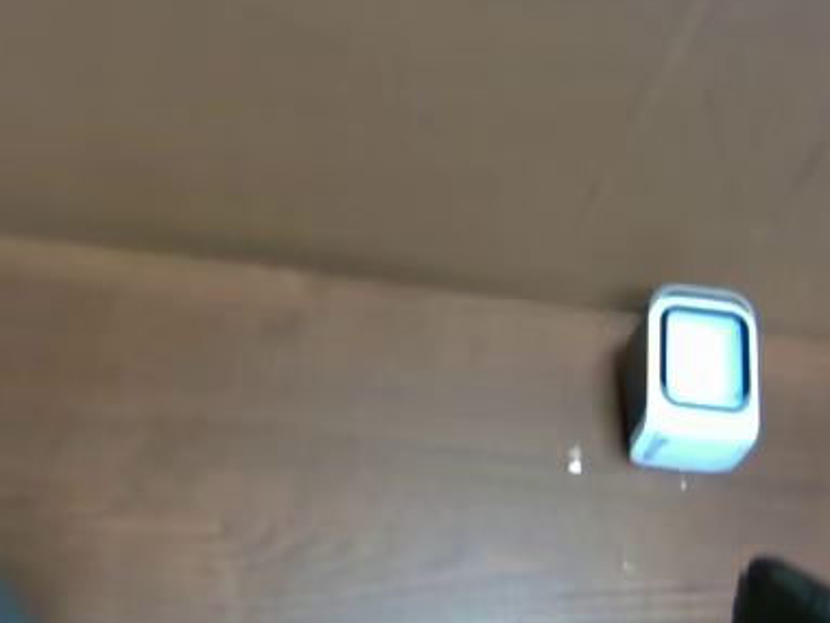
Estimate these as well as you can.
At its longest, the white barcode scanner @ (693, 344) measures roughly 15 centimetres.
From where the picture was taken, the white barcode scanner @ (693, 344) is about 56 centimetres away.
